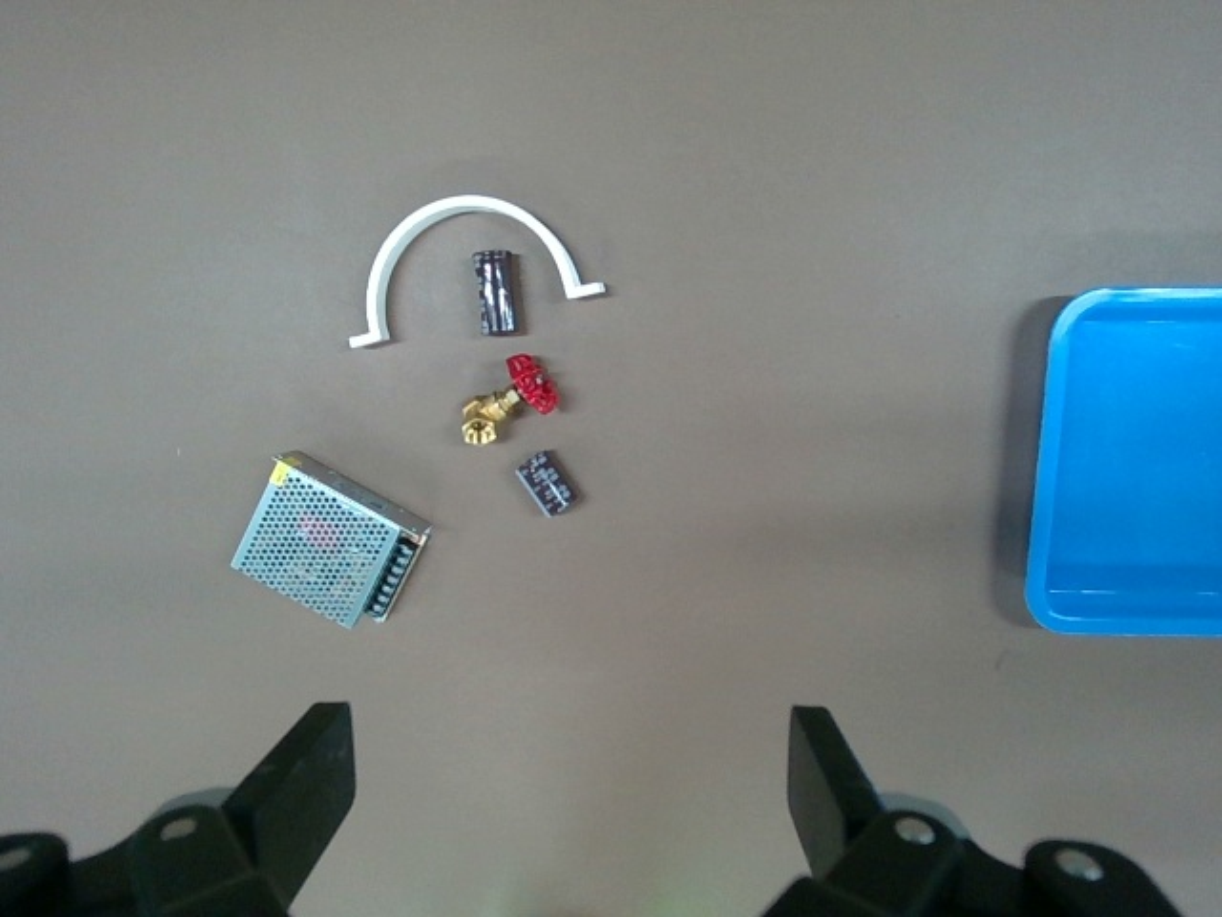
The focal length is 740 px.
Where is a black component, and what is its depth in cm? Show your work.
Position in the image: (493, 266)
Opposite edges: (492, 252), (502, 335)
Span in the image = √((502 - 492)² + (335 - 252)²) = 84 px
True span ≈ 6.2 cm
Depth = focal length · true span / span in the image = 740 · 6.2 / 84 = 54.6 cm
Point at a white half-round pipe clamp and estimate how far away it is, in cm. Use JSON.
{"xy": [443, 209], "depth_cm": 55.2}
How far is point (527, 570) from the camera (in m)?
0.62
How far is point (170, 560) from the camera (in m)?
0.63
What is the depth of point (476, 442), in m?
0.57
